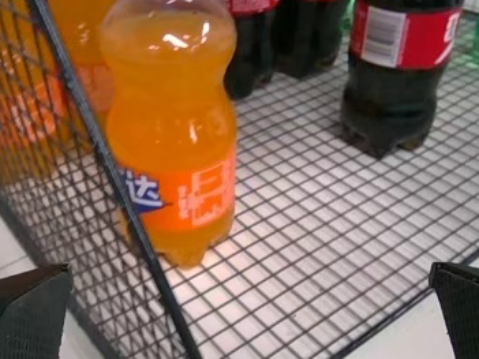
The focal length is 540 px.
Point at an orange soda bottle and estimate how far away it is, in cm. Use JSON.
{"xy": [168, 37], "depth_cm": 21.3}
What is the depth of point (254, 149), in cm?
36.8
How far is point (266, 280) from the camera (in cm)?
28.0
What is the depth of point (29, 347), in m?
0.081
